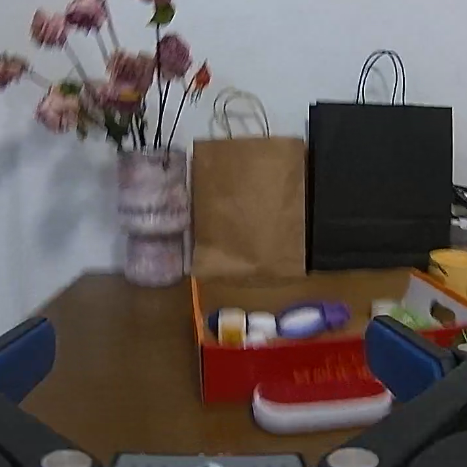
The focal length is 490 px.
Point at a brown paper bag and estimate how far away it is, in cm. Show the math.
Location: (248, 184)
Edges: (192, 206), (304, 206)
Size in the image = 304 − 192 = 112 px
Real size ≈ 20.5 cm
Depth = focal length × real size / size in the image = 490 × 20.5 / 112 = 89.7 cm
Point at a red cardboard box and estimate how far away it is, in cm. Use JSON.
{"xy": [230, 373], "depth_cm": 43.7}
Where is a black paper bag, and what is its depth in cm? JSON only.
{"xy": [379, 192], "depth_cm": 80.3}
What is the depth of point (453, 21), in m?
0.856
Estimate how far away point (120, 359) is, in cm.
55.0
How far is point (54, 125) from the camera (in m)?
0.731
